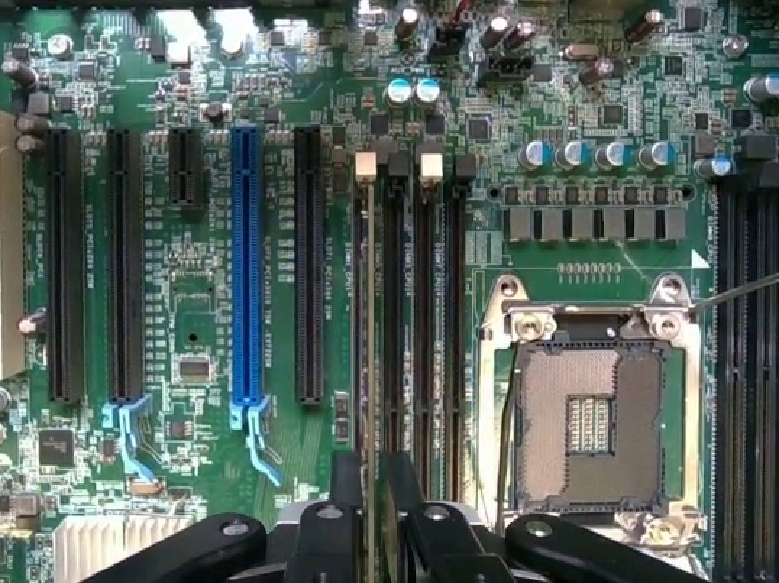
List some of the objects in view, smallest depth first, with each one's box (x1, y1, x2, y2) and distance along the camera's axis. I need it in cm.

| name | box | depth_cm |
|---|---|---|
| black expansion slot | [443, 155, 476, 502] | 17.3 |
| black expansion slot | [381, 153, 410, 451] | 17.7 |
| silver capacitor | [502, 20, 536, 51] | 18.0 |
| silver capacitor | [479, 16, 510, 49] | 18.1 |
| silver capacitor | [578, 58, 614, 87] | 18.3 |
| black expansion slot | [106, 130, 145, 402] | 18.4 |
| blue expansion slot | [230, 126, 279, 486] | 18.4 |
| black expansion slot | [168, 127, 206, 210] | 18.4 |
| black expansion slot | [294, 126, 326, 405] | 18.4 |
| silver capacitor | [555, 140, 585, 171] | 18.5 |
| silver capacitor | [518, 140, 546, 171] | 18.5 |
| silver capacitor | [595, 142, 626, 171] | 18.5 |
| silver capacitor | [637, 142, 670, 171] | 18.5 |
| black expansion slot | [43, 129, 85, 404] | 18.6 |
| black expansion slot | [411, 174, 440, 496] | 19.0 |

